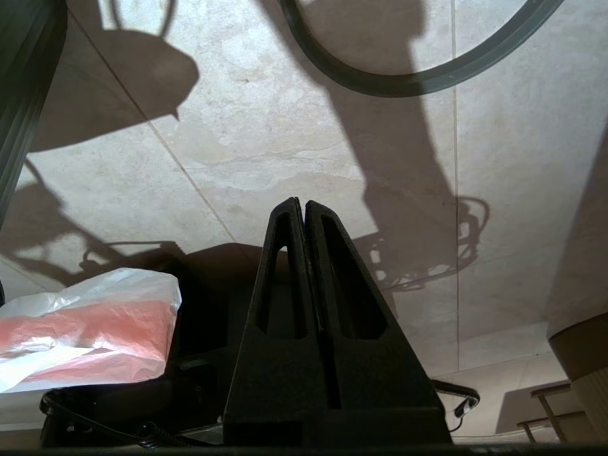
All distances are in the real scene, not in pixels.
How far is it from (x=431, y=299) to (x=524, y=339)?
35.8 cm

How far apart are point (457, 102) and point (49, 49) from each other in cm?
38.6

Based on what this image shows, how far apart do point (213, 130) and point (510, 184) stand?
0.394 meters

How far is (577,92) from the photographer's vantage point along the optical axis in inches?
18.15

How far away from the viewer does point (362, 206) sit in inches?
21.86

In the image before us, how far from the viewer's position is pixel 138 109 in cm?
39.8

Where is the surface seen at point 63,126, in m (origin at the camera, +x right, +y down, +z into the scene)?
(-0.248, -0.104, 0.399)

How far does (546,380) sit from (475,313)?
0.601 m

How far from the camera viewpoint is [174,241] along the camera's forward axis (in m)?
0.557

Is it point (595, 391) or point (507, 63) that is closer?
point (507, 63)

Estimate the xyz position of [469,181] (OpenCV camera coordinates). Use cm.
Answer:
(21.1, -6.0, 54.6)

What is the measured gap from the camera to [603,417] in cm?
86.1

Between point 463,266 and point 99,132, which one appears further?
point 463,266

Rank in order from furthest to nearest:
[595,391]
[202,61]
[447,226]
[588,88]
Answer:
[595,391] > [447,226] > [588,88] > [202,61]

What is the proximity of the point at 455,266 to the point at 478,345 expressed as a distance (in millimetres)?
374

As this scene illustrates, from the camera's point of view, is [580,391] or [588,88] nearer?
[588,88]

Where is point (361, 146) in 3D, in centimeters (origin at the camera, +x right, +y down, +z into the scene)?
(6.4, -9.4, 47.6)

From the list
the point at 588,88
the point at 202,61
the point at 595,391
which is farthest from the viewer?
the point at 595,391

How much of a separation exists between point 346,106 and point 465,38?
0.402 feet

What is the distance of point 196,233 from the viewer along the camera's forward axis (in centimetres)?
55.0

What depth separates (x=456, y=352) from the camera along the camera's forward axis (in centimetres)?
99.1

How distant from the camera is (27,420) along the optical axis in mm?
978

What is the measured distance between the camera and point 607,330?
35.08 inches
